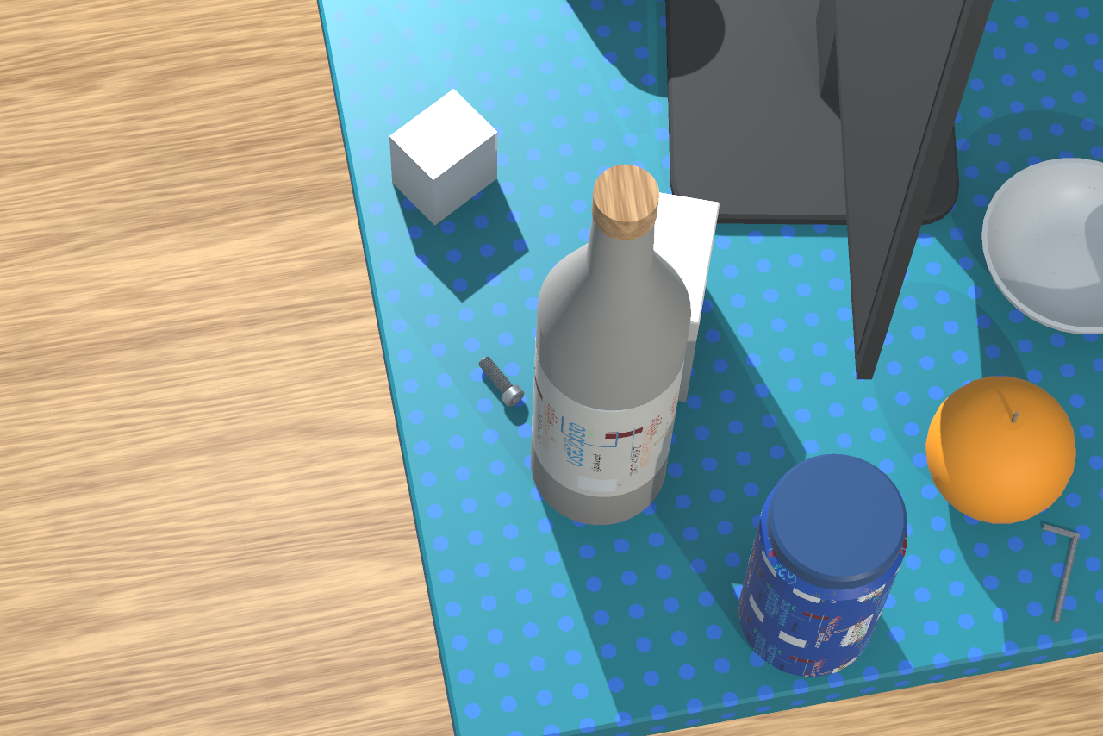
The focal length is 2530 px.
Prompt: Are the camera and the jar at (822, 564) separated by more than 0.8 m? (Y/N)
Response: Y

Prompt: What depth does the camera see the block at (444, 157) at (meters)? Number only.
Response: 1.44

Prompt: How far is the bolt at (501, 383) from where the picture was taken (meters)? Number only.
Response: 1.42

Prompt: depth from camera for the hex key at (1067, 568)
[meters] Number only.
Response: 1.39

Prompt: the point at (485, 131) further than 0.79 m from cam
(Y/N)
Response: Y

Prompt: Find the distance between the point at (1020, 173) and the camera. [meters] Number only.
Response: 1.47

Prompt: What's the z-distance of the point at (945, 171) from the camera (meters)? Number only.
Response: 1.49

